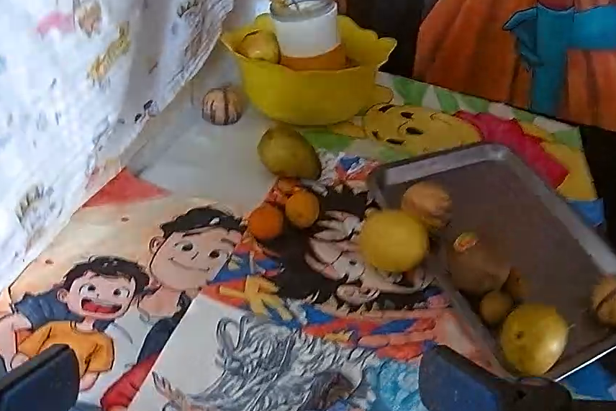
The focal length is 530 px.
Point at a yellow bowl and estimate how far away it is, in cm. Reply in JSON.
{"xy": [309, 86], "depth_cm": 60.5}
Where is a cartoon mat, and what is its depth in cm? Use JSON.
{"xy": [131, 297], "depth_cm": 44.6}
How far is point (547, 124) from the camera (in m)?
0.699
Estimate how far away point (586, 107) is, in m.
0.884
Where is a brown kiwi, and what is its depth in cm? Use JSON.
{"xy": [478, 265], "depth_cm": 41.8}
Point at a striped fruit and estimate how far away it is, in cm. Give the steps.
Location: (222, 102)
Opposite edges: (201, 110), (244, 101)
Size in pixels = sqrt((244 - 201)**2 + (110 - 101)**2) = 44 px
True size ~ 5.7 cm
Distance from the camera = focal length * true size / size in pixels = 530 * 5.7 / 44 = 68.7 cm
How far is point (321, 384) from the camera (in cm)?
37.7
